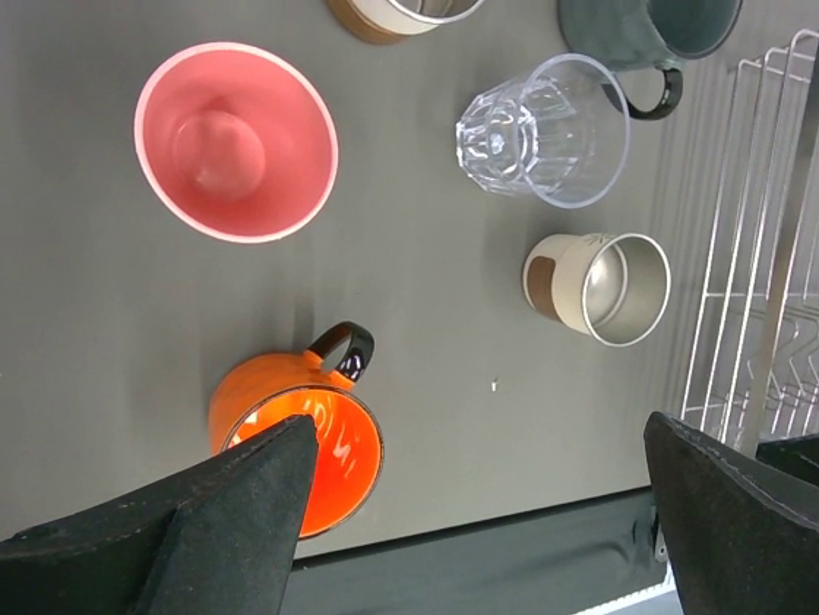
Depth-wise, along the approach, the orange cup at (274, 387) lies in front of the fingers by 3.7 inches.
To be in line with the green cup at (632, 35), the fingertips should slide 3.7 inches to the right.
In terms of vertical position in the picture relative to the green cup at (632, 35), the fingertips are further down.
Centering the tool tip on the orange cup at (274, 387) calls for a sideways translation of 4.2 inches to the left.
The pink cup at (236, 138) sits 10.3 inches from the gripper's fingertips.
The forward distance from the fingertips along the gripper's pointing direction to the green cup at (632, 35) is 11.8 inches.
